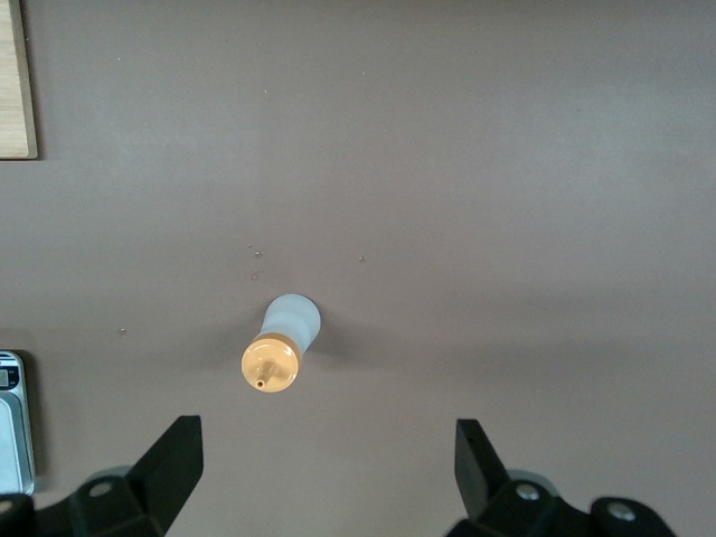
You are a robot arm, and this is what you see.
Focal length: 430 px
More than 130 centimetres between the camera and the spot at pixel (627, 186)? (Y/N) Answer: N
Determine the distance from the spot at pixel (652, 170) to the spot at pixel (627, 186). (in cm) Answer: 3.6
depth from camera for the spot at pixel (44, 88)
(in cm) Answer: 51.3
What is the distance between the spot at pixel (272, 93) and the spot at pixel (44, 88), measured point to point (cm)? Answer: 27.3
